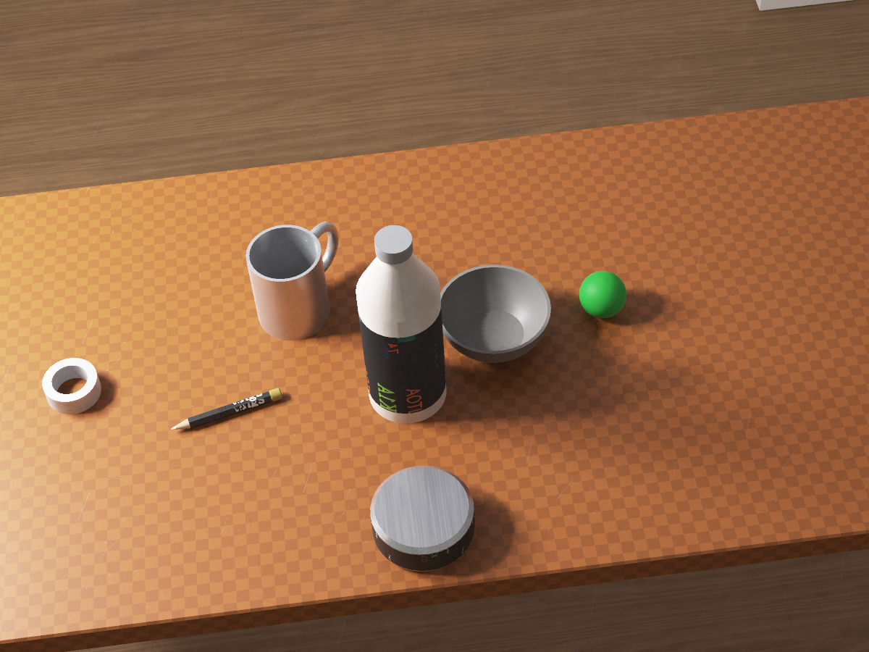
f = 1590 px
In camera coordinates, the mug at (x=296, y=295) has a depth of 1.41 meters.
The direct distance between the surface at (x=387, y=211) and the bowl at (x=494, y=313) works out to 0.17 meters.
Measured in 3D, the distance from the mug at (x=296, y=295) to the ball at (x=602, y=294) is 0.27 meters.
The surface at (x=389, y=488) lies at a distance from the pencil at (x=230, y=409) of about 0.18 meters.
